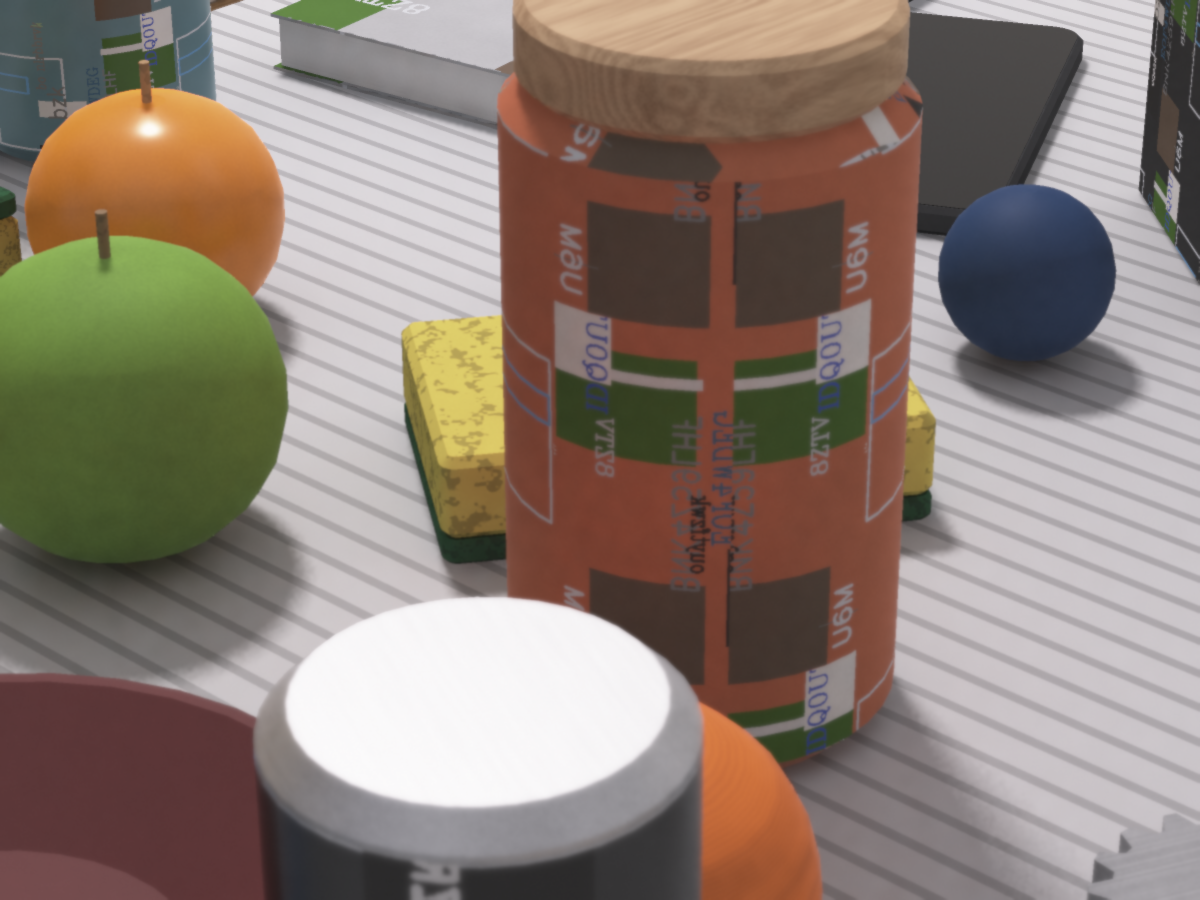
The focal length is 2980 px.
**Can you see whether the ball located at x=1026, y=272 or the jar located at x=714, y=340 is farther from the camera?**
the ball

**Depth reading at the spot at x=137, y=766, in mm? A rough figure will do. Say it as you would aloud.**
five hundred fifty-one millimetres

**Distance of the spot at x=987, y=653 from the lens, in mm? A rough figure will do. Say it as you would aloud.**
six hundred ten millimetres

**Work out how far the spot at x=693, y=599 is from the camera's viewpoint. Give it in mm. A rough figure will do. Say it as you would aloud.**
five hundred forty-five millimetres

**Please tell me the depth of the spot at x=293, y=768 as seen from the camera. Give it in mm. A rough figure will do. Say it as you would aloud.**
three hundred forty millimetres

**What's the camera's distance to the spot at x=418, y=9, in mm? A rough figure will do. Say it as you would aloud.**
nine hundred one millimetres

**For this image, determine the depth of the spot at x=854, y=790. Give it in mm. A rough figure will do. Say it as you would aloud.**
five hundred sixty-seven millimetres

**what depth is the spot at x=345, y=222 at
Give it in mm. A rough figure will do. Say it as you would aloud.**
eight hundred five millimetres

